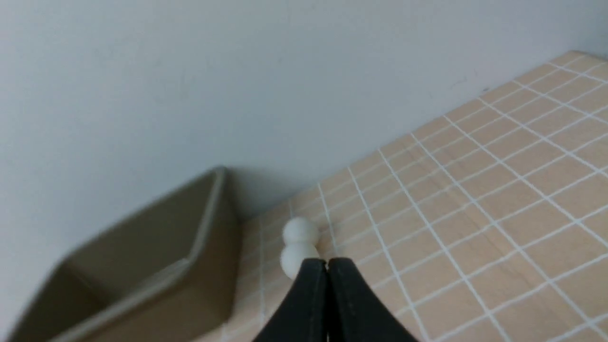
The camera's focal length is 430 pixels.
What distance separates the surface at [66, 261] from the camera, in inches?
24.8 in
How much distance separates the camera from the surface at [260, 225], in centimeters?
59.8 cm
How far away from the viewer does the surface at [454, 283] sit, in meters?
0.344 m
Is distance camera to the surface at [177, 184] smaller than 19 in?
no
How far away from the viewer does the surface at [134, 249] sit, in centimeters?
62.7 cm
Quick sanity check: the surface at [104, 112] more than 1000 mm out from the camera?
no
